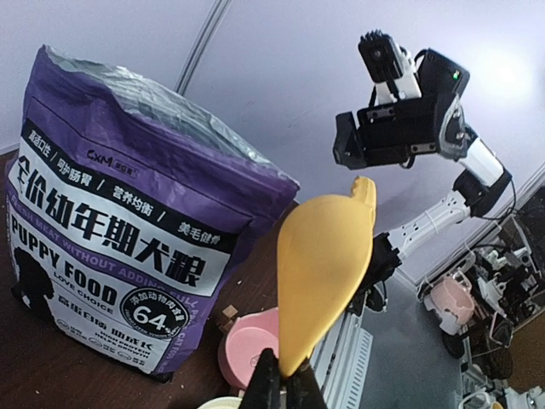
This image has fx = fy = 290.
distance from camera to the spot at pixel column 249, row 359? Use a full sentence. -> From the viewpoint of this photo, the spot at pixel column 249, row 359 is 384 millimetres away.
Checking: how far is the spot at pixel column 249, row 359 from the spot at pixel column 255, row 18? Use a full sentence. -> Measured point to point, the spot at pixel column 249, row 359 and the spot at pixel column 255, row 18 are 834 millimetres apart.
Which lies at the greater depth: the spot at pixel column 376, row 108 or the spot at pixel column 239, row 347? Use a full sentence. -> In terms of distance to the camera, between the spot at pixel column 376, row 108 and the spot at pixel column 239, row 347 the larger belongs to the spot at pixel column 239, row 347.
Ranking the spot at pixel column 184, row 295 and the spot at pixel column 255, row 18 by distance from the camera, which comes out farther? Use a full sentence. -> When the spot at pixel column 184, row 295 and the spot at pixel column 255, row 18 are compared by camera distance, the farther is the spot at pixel column 255, row 18.
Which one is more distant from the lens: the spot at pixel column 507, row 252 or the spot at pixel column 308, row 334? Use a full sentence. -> Out of the spot at pixel column 507, row 252 and the spot at pixel column 308, row 334, the one further from the camera is the spot at pixel column 507, row 252.
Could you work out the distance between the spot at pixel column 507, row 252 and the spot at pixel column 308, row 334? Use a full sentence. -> The 3D distance between the spot at pixel column 507, row 252 and the spot at pixel column 308, row 334 comes to 923 millimetres.
